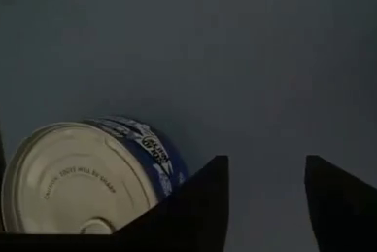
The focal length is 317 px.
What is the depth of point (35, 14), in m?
0.173
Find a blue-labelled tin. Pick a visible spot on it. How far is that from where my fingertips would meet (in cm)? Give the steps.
Where the fingertips would meet: pixel (267, 165), depth ≈ 10.9 cm
Blue-labelled tin: pixel (89, 179), depth ≈ 13.6 cm
Forward = object depth - fingertip depth = 13.6 - 10.9 = 2.7 cm
Right of the fingertips ≈ -7.4 cm
Down from the fingertips ≈ 1.1 cm
Total distance = √(forward² + right² + down²) = √(2.7² + (-7.4)² + 1.1²) = 8.0 cm
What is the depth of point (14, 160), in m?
0.144
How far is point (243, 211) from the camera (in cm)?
15.1
